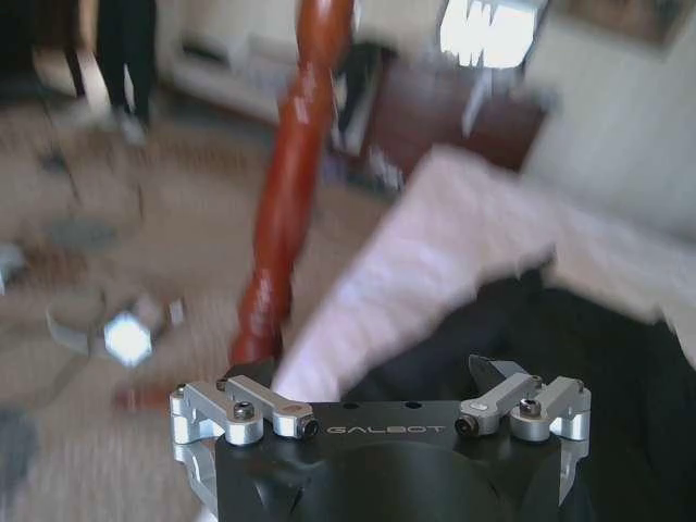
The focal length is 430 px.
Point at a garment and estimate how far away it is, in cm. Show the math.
Location: (126, 24)
Opposite edges: (98, 60), (154, 62)
Size in the image = sqrt((154 - 98)**2 + (62 - 60)**2) = 56 px
True size ~ 36.5 cm
Depth = focal length * true size / size in the image = 430 * 36.5 / 56 = 280.3 cm
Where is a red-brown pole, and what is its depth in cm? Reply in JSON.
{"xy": [324, 19], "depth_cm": 56.2}
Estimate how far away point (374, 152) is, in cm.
322.7
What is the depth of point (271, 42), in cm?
356.7
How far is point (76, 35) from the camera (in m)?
2.808
